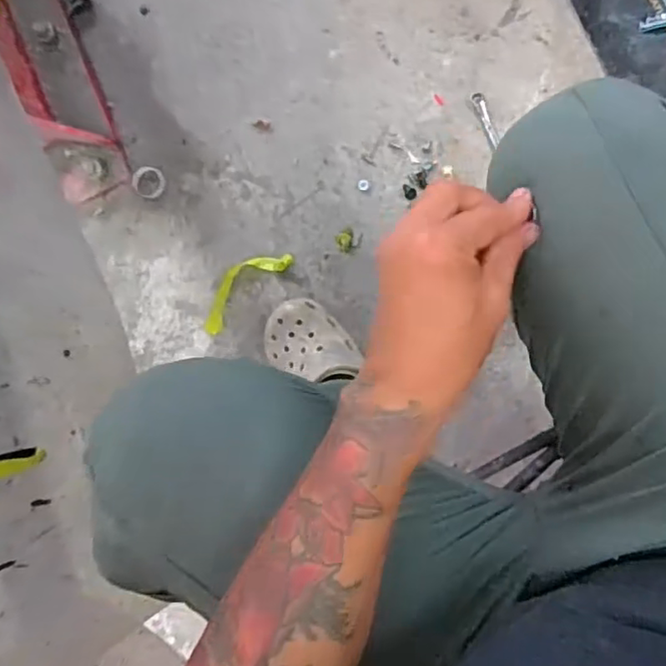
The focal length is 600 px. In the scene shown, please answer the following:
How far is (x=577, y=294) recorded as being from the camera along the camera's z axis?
32.5 cm

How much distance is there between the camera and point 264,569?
318 millimetres

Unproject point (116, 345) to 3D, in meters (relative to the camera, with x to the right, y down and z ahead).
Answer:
(-0.224, 0.013, 0.728)

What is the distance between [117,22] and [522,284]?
84.3 cm

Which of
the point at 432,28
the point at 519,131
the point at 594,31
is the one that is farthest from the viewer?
the point at 432,28

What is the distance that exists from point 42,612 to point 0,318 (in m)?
0.25

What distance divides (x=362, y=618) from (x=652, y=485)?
19.2 centimetres

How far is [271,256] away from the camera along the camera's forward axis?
0.88m

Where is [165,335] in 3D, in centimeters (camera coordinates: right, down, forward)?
(-21.9, 0.1, 91.6)

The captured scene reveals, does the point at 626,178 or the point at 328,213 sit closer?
the point at 626,178

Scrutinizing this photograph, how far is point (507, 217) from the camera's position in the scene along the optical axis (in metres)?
0.31

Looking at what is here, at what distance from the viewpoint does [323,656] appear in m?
0.31

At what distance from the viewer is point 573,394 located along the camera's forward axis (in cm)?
36.6

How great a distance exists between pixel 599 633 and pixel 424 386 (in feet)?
0.51

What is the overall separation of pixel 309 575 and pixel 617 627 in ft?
0.52

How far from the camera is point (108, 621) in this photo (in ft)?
2.05

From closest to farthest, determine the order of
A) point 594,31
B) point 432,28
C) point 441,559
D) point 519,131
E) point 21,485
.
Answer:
point 519,131
point 441,559
point 21,485
point 594,31
point 432,28

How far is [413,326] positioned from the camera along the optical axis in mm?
294

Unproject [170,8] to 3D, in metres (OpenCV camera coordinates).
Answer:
(-0.222, -0.472, 0.934)

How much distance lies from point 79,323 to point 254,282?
0.25 metres

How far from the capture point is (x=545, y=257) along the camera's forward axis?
0.33 m

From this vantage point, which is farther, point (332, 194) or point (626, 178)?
point (332, 194)

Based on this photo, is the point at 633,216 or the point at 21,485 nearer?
the point at 633,216
